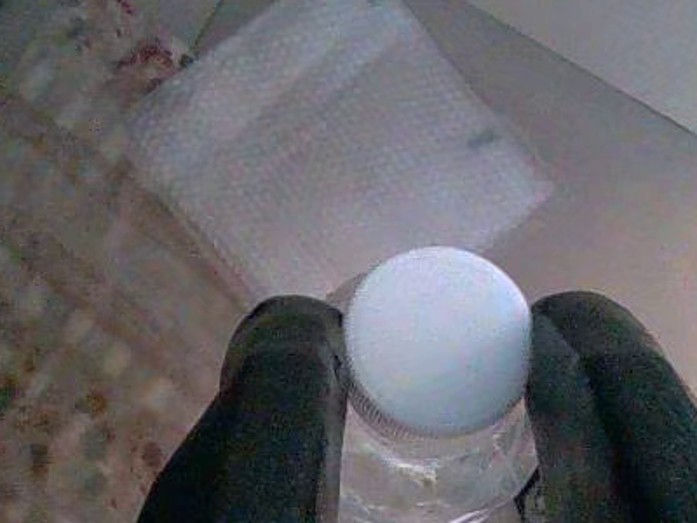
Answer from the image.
is the white-capped bottle at (x=439, y=349) further away than 15cm from cam
Answer: no
what is distance of the surface at (x=192, y=366) to the camera
Answer: approximately 68.0cm
How far are the surface at (x=192, y=366) and the white-capped bottle at (x=439, y=349) from each other?
Answer: approximately 61.4cm
